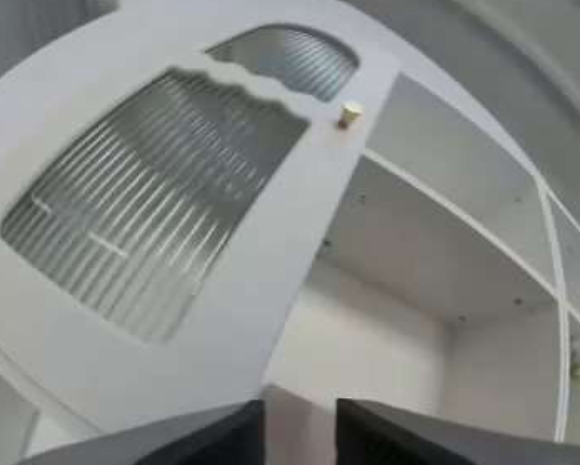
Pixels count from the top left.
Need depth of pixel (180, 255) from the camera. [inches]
I'd say 6.4 in.

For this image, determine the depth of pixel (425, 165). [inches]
Somewhere near 21.8 in.

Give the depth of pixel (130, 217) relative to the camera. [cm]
I'd say 17.1 cm.

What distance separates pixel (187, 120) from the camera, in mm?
Close to 231 mm.

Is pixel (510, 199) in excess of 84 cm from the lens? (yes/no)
no

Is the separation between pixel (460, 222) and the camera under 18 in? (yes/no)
yes

